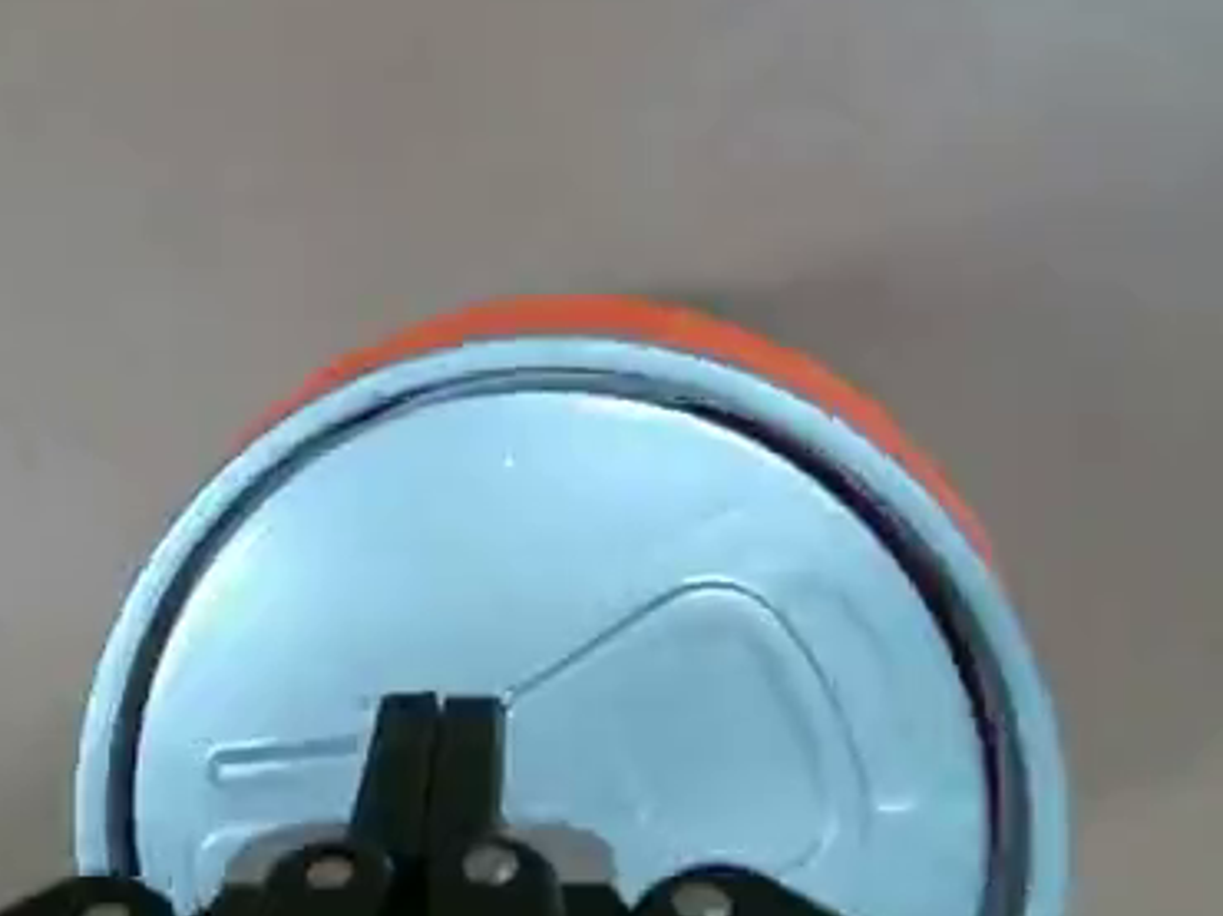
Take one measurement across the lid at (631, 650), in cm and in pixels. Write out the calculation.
Actual span ≈ 14.7 cm
Edge pixels: (134, 595), (1040, 696)
Apparent span = √((1040 − 134)² + (696 − 595)²) = 912 px
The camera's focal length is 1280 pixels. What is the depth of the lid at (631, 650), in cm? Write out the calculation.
Depth = focal length × actual span / apparent span = 1280 × 14.7 / 912 = 20.6 cm
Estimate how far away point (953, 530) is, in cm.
20.3
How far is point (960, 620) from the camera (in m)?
0.204
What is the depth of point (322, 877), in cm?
10.7
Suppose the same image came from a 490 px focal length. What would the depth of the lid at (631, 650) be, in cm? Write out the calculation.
Depth = focal length × actual span / apparent span = 490 × 14.7 / 912 = 7.9 cm
